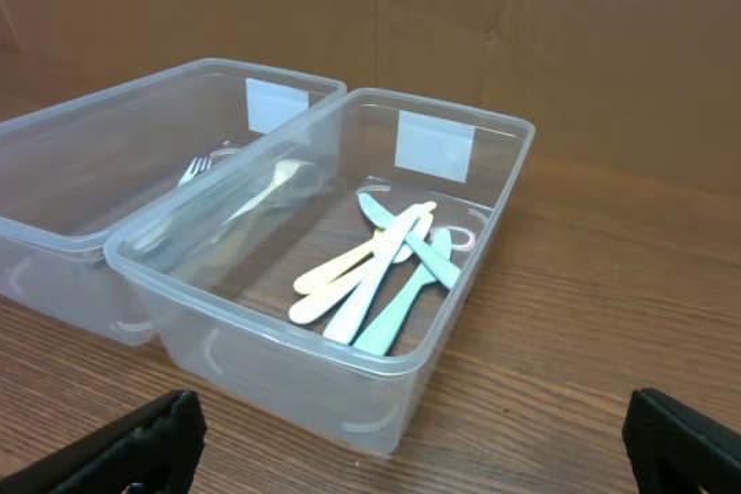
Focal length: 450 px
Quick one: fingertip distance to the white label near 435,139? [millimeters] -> 393
